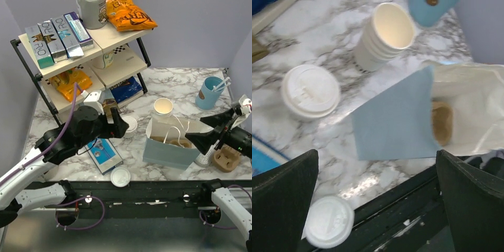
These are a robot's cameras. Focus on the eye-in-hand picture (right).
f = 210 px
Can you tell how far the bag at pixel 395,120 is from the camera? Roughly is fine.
31cm
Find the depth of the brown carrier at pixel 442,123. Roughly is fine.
46cm
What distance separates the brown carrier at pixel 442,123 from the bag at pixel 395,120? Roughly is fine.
19cm
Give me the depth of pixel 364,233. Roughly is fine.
44cm
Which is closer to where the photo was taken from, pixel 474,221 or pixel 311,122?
pixel 474,221
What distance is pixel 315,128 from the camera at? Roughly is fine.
43cm
